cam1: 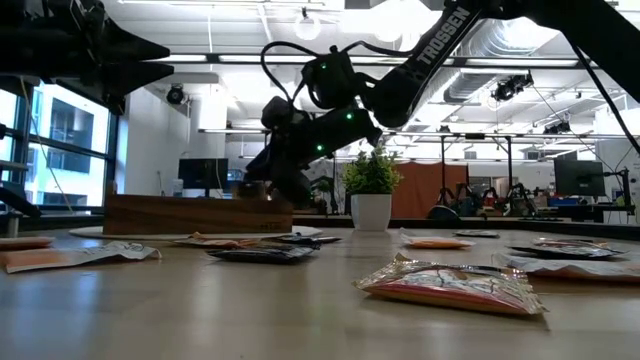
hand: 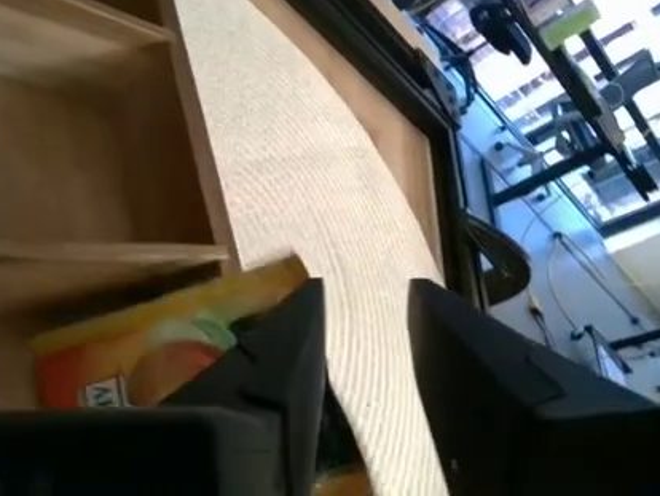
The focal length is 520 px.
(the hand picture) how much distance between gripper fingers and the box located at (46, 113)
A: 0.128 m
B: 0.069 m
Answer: A
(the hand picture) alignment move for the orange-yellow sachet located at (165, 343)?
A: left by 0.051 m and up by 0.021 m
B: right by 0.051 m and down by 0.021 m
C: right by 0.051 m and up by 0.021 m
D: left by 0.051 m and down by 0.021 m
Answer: D
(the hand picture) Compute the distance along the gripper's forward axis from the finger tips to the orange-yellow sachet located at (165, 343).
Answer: 0.014 m
